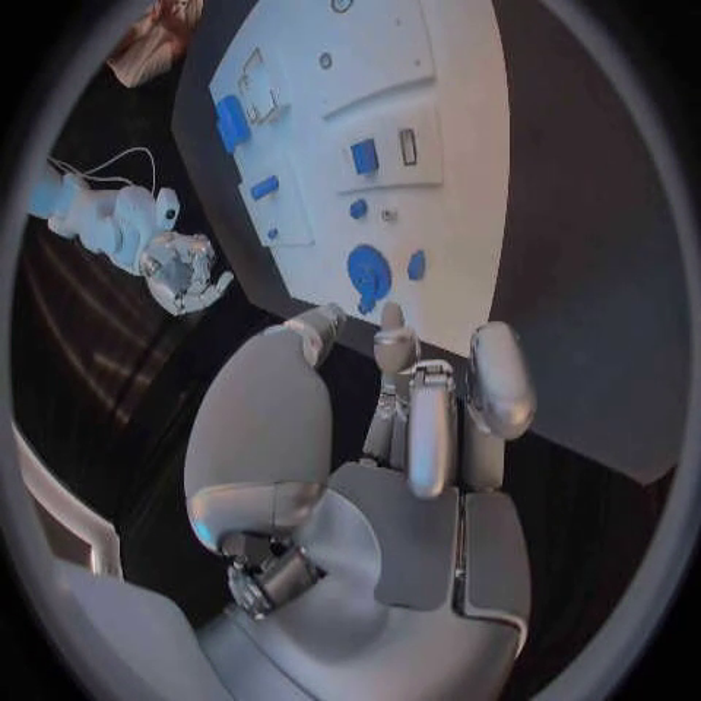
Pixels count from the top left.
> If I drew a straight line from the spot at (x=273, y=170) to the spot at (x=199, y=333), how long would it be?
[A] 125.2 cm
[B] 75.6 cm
[A] 125.2 cm
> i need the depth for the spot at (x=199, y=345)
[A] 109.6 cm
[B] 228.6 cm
[A] 109.6 cm
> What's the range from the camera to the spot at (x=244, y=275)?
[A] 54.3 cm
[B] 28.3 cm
[A] 54.3 cm
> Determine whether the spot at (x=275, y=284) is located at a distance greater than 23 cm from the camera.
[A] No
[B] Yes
[B] Yes
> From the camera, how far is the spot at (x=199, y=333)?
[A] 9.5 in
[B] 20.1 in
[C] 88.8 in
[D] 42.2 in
[D] 42.2 in
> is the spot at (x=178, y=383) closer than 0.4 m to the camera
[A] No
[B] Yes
[A] No
